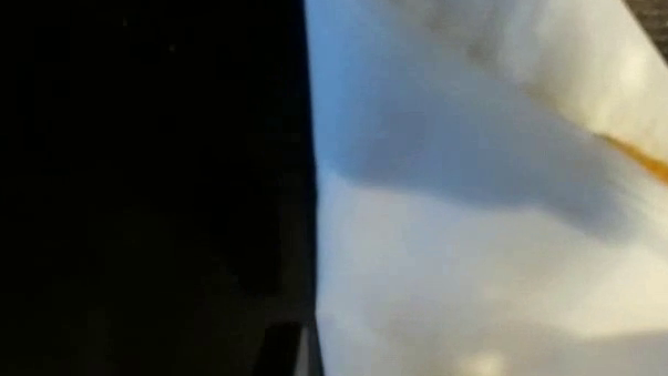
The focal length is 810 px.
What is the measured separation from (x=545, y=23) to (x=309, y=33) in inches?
1.73

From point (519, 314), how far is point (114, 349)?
8.9 cm

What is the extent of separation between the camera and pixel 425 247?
16.0 centimetres

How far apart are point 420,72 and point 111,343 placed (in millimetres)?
91

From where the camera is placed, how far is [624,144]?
153 millimetres

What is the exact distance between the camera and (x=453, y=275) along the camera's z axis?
0.161 meters

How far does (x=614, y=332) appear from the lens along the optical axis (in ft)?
0.527

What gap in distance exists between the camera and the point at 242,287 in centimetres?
17.8

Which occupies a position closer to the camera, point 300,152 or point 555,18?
point 555,18

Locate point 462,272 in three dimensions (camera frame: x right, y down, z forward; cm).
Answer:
(2.6, 1.7, 16.1)

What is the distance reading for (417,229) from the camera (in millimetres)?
160

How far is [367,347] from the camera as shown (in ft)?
0.542

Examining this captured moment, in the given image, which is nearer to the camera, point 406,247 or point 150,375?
point 406,247

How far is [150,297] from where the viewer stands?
178mm

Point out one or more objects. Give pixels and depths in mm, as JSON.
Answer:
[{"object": "pastry", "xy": [656, 172], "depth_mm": 154}]

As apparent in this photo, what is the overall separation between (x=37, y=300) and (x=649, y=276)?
0.419 ft

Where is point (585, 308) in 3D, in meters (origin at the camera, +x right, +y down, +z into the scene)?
(0.051, 0.024, 0.160)
